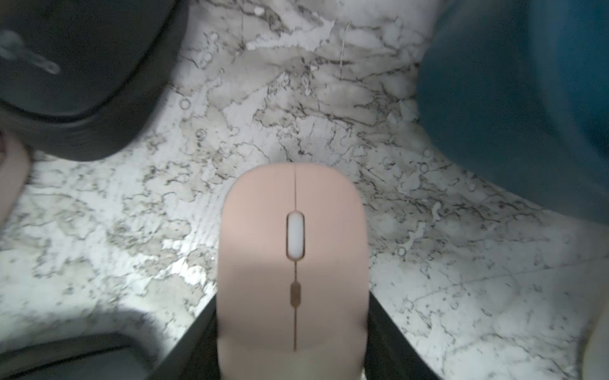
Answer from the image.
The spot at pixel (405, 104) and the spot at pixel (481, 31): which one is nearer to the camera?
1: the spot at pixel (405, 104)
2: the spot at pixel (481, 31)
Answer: 2
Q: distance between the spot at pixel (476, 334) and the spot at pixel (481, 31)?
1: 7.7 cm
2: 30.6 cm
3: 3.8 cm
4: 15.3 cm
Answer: 4
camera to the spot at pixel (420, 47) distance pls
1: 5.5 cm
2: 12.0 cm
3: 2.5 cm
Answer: 2
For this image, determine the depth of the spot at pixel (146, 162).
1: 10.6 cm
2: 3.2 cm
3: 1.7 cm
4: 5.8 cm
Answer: 1
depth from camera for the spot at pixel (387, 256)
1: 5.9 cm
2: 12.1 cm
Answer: 2
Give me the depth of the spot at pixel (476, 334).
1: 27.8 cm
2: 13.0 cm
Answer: 2
